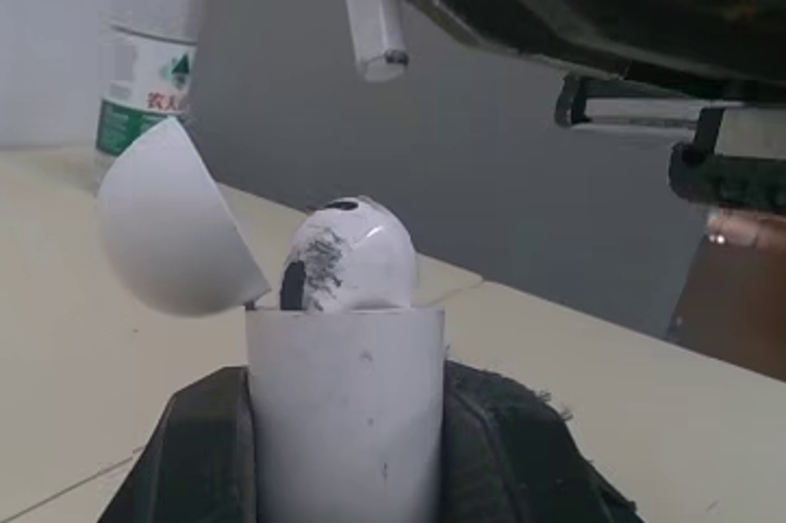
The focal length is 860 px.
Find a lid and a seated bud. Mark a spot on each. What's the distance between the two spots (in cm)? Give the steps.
Lid: pixel (170, 220), depth ~ 9.0 cm
Seated bud: pixel (346, 254), depth ~ 8.2 cm
Difference across the image ~ 1.8 cm
Depth difference = 9.0 - 8.2 = 0.8 cm
Distance = sqrt(difference across the image**2 + depth difference**2) = sqrt(1.8**2 + 0.8**2) = 2.0 cm
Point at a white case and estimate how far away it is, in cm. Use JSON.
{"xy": [341, 443], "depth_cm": 7.9}
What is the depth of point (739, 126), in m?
0.109
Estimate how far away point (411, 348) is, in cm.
8.0
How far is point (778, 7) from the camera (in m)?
0.075
